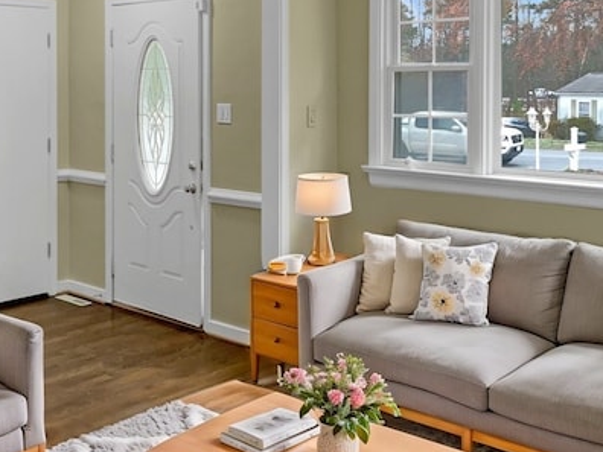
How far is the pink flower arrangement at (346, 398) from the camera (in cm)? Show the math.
Opposite edges: (313, 364), (366, 443)
Real size ≈ 29.8 cm
Size in the image = √((366 − 313)² + (443 − 364)²) = 95 px
Focal length ≈ 880 px
Depth = focal length × real size / size in the image = 880 × 29.8 / 95 = 276.0 cm
